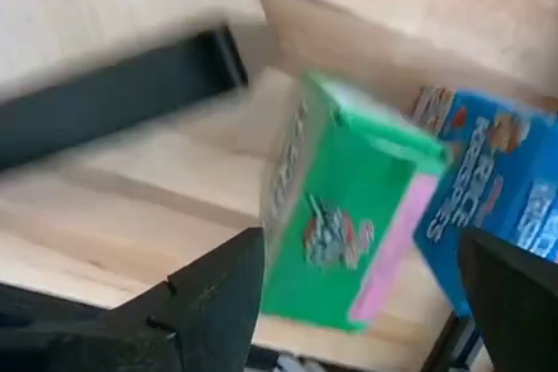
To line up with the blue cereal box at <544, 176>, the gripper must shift right.
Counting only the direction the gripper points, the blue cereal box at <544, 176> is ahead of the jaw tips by 0.9 in.
